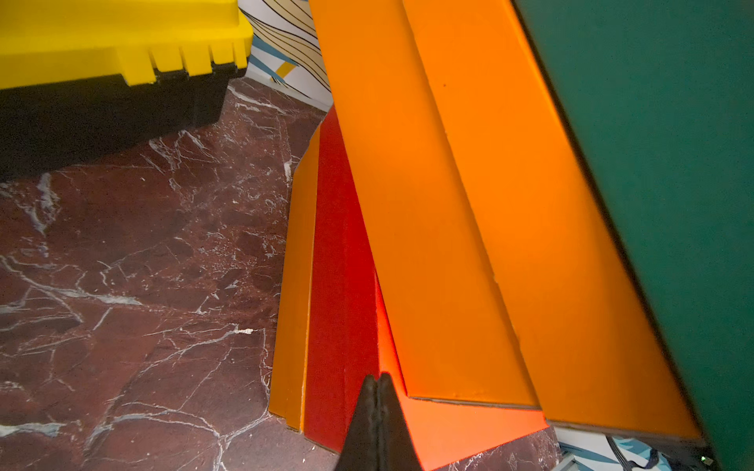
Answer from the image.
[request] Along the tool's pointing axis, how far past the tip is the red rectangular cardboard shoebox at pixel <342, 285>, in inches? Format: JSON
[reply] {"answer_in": 4.2}
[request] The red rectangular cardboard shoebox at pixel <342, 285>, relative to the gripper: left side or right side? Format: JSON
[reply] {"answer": "left"}
